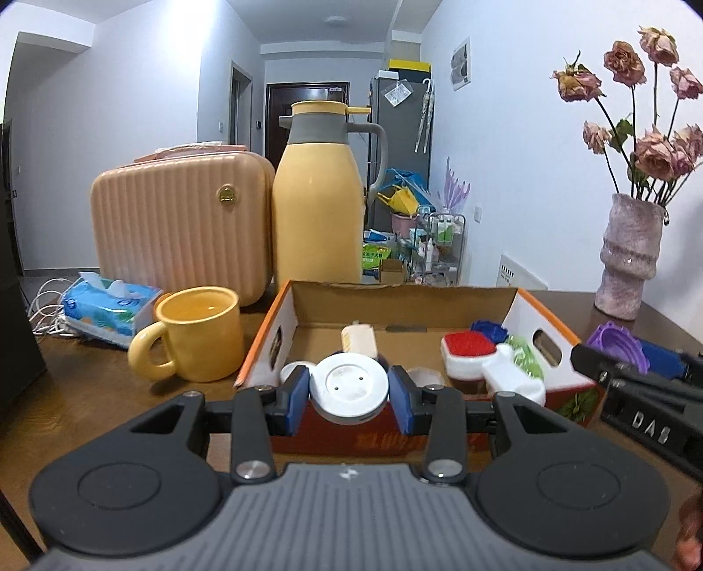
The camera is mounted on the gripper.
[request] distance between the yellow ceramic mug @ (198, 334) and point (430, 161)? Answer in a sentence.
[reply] The distance is about 9.6 ft.
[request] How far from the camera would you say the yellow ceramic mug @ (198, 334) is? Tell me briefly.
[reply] Approximately 1.0 ft.
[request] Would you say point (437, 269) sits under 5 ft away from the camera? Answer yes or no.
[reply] No
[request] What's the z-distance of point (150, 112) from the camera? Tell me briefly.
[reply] Close to 6.9 ft.
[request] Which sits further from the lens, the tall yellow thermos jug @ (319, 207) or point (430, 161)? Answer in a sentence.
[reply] Point (430, 161) is the farther one.
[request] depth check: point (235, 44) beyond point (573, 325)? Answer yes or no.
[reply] Yes
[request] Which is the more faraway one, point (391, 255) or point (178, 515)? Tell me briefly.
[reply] point (391, 255)
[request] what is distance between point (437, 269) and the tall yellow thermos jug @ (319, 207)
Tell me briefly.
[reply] About 5.9 ft, straight-line.
